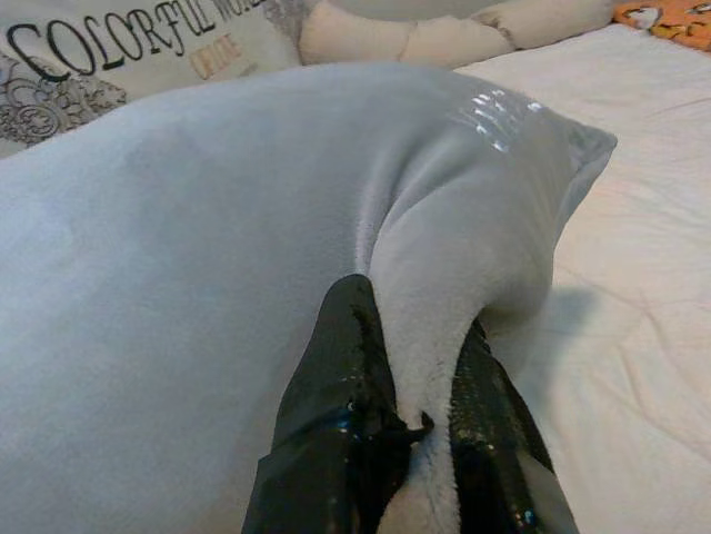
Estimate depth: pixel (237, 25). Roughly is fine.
0.84 m.
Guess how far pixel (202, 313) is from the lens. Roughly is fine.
Around 0.10 m.
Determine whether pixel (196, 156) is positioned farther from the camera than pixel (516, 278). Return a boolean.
true
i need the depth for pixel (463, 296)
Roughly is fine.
It's about 0.07 m away.
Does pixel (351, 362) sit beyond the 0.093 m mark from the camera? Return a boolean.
false
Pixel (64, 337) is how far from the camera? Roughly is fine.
Its depth is about 0.09 m.
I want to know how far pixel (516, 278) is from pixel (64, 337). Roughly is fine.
About 0.09 m.
